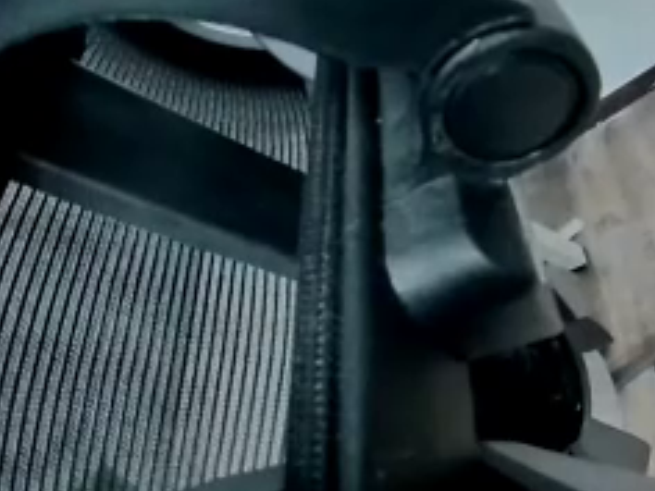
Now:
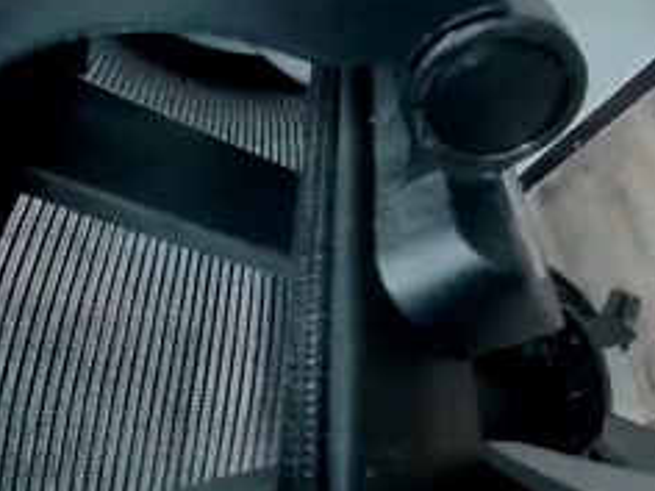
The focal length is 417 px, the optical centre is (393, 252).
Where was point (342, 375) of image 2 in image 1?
moved
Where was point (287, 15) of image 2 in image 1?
on the gripper
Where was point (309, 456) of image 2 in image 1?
on the gripper
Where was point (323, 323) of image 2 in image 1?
moved
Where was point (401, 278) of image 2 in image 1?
moved
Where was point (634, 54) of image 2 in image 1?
out of view
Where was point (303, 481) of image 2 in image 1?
on the gripper
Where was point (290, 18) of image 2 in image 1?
on the gripper
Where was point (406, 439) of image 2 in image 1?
on the gripper
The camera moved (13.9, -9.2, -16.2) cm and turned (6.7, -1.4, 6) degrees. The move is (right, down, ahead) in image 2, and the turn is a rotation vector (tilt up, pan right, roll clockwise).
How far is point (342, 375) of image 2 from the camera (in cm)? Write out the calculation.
In image 1: it moved, so can't triangulate
Estimated depth ≈ 7.8 cm
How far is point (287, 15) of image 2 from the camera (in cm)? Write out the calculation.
In image 1: it moves with the camera, so can't triangulate
Estimated depth ≈ 6.0 cm
